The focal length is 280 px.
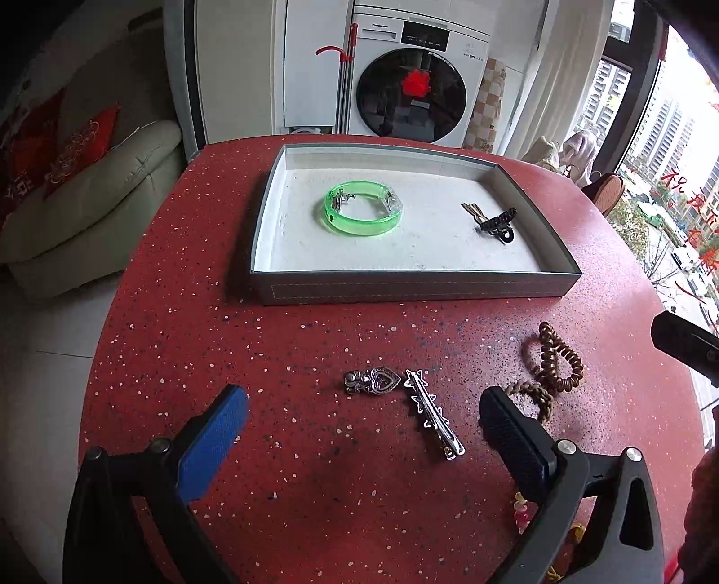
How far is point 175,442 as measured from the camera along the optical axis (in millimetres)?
64

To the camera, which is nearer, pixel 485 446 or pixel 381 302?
pixel 485 446

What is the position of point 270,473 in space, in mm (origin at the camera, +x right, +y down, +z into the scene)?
(-53, 96, 133)

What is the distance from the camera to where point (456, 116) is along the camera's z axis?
1.020 metres

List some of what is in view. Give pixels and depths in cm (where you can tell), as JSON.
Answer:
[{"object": "heart pendant", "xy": [373, 380], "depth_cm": 16.7}, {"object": "silver star hair clip", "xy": [431, 413], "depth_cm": 15.6}, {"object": "green bangle", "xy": [361, 213]}, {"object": "brown coil hair tie", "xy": [555, 356]}, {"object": "cream sofa", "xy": [89, 188]}, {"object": "grey tray", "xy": [414, 285], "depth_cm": 19.3}]

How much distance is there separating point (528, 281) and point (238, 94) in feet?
3.211

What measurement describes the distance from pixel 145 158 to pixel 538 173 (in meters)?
0.976

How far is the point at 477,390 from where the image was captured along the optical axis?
17.4 centimetres

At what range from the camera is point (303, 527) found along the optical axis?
0.116m

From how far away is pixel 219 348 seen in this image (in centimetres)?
17.4

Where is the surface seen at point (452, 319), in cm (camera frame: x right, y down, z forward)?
(6.9, 0.9, 20.6)

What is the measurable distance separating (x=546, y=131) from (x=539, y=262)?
3.634ft

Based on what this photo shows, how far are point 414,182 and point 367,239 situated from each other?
0.133 meters

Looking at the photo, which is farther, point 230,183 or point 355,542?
point 230,183

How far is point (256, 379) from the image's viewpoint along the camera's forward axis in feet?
0.541

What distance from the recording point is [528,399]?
17.2 centimetres

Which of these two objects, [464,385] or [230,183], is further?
[230,183]

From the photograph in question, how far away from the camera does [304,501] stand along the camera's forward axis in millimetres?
126
